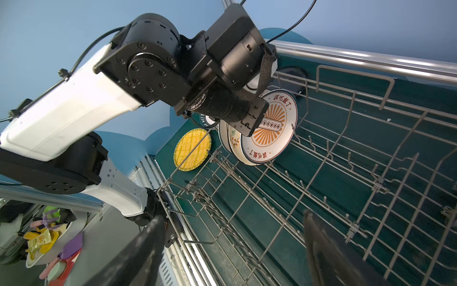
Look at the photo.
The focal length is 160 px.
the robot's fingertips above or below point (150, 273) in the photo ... above
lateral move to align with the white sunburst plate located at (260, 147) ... right: 8.3cm
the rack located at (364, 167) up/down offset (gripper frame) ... down: 15.9cm
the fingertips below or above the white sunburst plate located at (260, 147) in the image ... below
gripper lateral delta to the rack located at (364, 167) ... right: 32.6cm
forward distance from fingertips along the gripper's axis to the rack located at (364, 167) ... 24.1cm
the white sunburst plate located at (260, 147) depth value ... 40.2cm
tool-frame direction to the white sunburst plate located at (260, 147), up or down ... down
